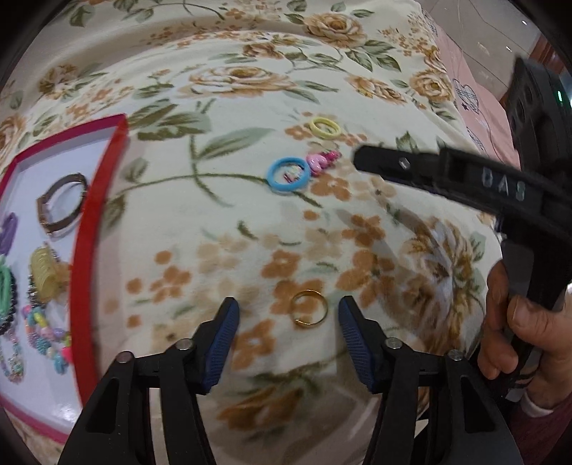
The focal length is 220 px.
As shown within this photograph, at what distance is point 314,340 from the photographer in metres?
0.120

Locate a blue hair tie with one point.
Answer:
[289,174]

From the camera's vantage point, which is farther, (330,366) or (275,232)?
(275,232)

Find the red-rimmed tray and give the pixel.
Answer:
[96, 229]

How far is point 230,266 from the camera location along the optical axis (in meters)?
0.136

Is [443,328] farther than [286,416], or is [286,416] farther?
[443,328]

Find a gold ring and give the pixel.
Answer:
[308, 312]

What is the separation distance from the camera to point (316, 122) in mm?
228

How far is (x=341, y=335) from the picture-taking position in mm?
123

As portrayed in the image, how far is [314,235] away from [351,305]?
0.212ft

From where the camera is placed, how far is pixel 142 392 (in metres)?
0.053

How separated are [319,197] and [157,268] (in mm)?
136

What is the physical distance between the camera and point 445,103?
401 mm

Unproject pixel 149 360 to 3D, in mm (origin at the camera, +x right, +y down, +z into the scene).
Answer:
(-55, 45, 65)

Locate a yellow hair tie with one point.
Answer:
(325, 128)

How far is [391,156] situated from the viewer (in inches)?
4.33

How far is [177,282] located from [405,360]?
13.0cm

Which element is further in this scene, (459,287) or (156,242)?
(459,287)

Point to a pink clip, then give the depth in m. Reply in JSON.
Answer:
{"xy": [322, 160], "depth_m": 0.190}

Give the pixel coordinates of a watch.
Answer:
[62, 204]

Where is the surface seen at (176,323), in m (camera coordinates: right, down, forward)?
(-0.068, 0.047, 0.114)

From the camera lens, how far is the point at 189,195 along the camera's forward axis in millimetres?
156

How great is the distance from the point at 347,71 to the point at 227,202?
42.6cm
